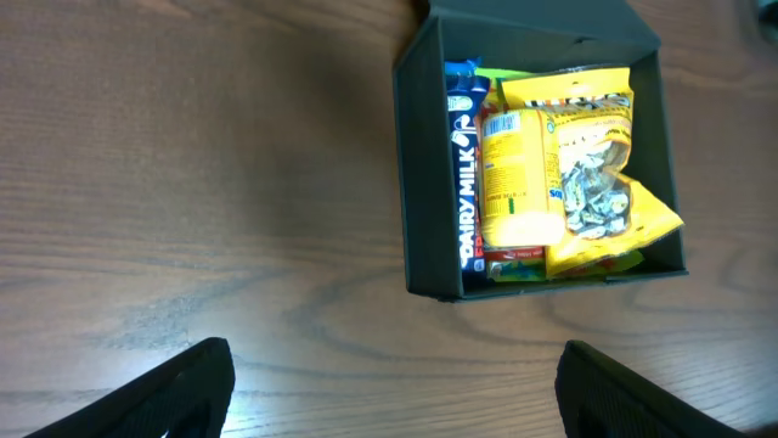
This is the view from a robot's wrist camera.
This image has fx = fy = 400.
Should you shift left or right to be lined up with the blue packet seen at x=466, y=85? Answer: Right
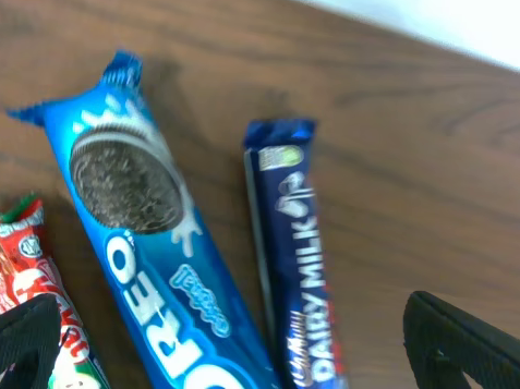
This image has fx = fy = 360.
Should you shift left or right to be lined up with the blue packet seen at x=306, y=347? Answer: Right
